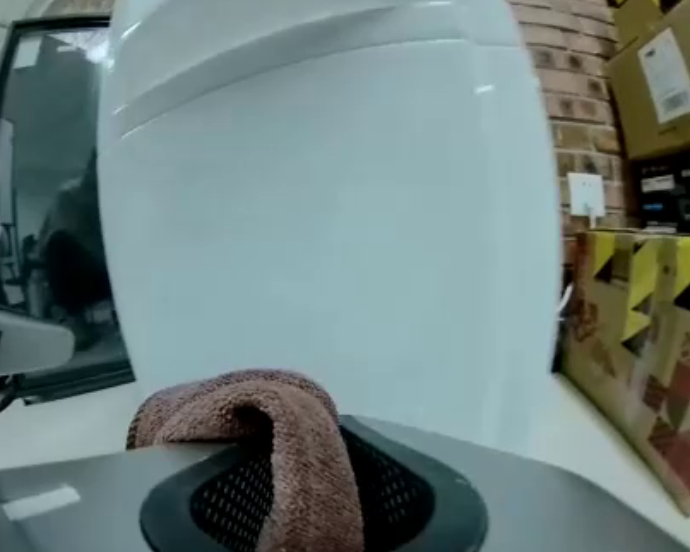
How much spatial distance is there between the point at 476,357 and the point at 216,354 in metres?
0.154

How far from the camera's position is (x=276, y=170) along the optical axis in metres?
0.119

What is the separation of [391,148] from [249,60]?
9.1 cm

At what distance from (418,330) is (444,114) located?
0.101 meters

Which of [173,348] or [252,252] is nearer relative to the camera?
[252,252]

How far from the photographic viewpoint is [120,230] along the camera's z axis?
0.147 meters

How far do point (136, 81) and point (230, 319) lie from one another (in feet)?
0.583

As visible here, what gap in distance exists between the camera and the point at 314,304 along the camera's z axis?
0.132 m

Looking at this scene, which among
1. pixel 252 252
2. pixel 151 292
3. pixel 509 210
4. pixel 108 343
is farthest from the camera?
pixel 108 343

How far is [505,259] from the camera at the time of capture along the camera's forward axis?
0.366 ft

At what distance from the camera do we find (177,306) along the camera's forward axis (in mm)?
149

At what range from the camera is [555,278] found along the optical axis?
10.8 cm

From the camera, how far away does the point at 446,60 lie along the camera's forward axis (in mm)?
98

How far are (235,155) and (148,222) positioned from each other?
0.258ft

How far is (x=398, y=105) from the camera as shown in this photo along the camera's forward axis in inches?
4.14

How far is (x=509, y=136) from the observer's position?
0.326ft

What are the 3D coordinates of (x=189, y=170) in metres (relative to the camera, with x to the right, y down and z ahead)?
(-0.088, -0.062, 0.127)

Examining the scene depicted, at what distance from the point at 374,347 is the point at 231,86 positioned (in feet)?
0.521

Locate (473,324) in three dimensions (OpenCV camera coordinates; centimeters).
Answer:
(6.3, 2.3, 12.0)

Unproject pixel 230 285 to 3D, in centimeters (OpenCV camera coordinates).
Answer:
(-6.5, 0.5, 13.8)

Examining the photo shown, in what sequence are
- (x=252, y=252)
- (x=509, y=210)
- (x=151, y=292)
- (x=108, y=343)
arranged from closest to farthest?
(x=509, y=210)
(x=252, y=252)
(x=151, y=292)
(x=108, y=343)

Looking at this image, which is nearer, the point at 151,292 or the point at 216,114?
the point at 216,114

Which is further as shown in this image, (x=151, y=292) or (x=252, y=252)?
(x=151, y=292)
